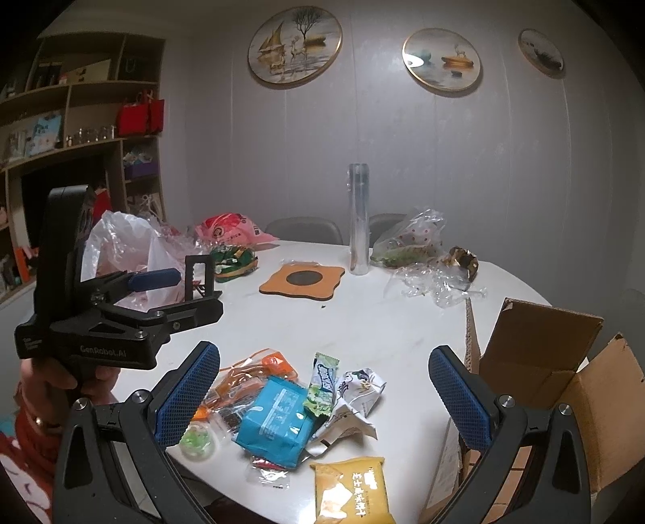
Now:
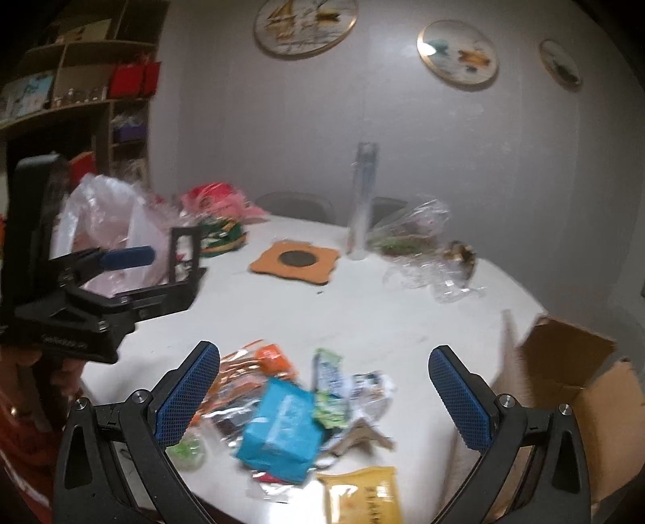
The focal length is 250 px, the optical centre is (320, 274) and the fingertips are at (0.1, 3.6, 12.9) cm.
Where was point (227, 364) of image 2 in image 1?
[237, 370]
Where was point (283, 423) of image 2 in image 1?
[277, 412]
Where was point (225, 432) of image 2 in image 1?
[231, 425]
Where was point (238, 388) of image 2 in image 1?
[245, 389]
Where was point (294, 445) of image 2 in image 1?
[286, 430]
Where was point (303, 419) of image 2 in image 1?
[295, 409]
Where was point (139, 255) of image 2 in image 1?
[165, 276]
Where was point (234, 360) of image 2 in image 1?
[242, 366]
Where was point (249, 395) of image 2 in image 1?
[254, 394]
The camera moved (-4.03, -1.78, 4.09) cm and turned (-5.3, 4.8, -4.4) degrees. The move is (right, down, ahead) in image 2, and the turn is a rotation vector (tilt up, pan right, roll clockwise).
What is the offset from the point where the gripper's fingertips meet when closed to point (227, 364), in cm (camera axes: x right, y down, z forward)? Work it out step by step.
In image 1: (237, 370)
Lens distortion: large, but it has little effect on this depth
Without the rotation = (237, 370) rotated by (5.3, -4.8, 4.4) degrees = (210, 340)
Parallax in y = 340 - 364 = -24 px
Pixels from centre = 340 - 274 = 66 px
Depth = (focal length * move down - pixels from centre * move ahead) / parallax = (250 * (-1.78) - 66 * 4.09) / (-24) = (-445 - 269.94) / (-24) = -714.94 / (-24) = 29.8 cm
Right of the camera ≈ -12.3 cm
Down from the camera ≈ 11.8 cm
From the fingertips = (right, down, depth) - fingertips = (-12.3, 11.8, 29.8) - (0.1, 3.6, 12.9) = (-12.4, 8.2, 16.9) cm
Between the fingers? no
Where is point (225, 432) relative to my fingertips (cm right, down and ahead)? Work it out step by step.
In image 1: (231, 425)
Lens distortion: too large to triangulate
Estimated depth ≈ 21.2 cm
Right of the camera ≈ -10.2 cm
Down from the camera ≈ 16.9 cm
From the fingertips = (right, down, depth) - fingertips = (-10.2, 16.9, 21.2) - (0.1, 3.6, 12.9) = (-10.3, 13.3, 8.3) cm
Between the fingers? no
